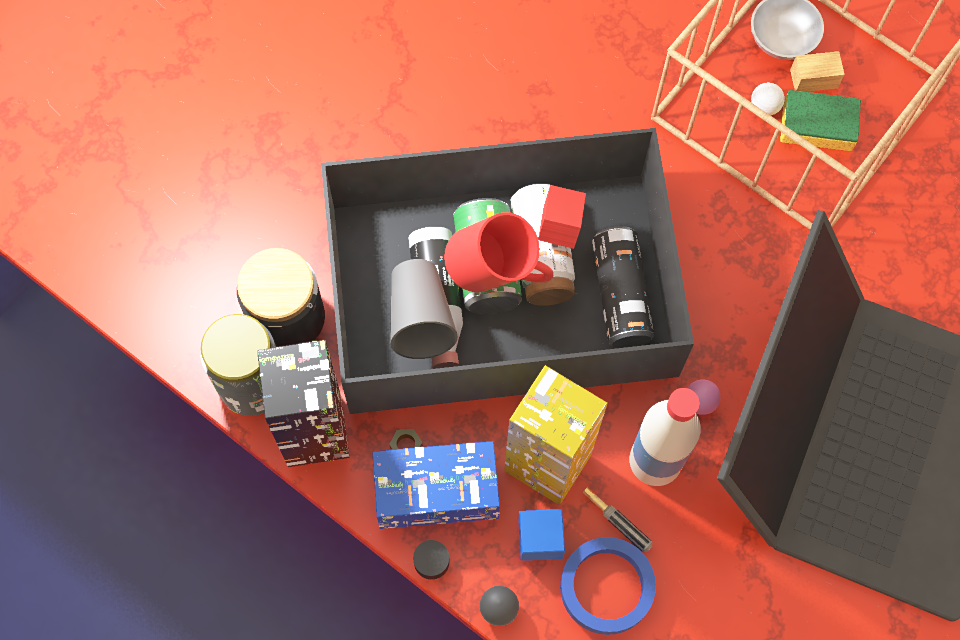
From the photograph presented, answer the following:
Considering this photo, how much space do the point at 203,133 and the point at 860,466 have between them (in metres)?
0.869

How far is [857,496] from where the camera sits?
5.418 ft

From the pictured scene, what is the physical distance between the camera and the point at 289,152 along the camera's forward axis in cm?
180.1

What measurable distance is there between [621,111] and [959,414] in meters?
0.536

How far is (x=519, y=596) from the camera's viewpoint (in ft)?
5.329

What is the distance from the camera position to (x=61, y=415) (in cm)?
238.3

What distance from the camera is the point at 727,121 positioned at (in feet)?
5.969

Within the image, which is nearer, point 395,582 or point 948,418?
point 948,418

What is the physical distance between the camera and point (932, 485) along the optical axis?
65.24 inches

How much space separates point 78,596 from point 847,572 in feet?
4.020

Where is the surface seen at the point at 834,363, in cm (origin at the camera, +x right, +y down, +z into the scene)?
(40.2, 4.9, 168.5)

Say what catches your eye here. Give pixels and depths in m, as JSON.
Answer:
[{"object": "block", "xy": [817, 71], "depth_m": 1.804}, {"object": "laptop", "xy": [854, 437], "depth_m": 1.674}]

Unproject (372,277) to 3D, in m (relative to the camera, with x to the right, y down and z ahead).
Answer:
(-0.126, -0.050, 1.744)

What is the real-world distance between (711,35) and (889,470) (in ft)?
1.826

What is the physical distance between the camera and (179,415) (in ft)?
7.822

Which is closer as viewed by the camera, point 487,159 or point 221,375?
point 221,375

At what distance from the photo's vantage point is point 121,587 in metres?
2.292
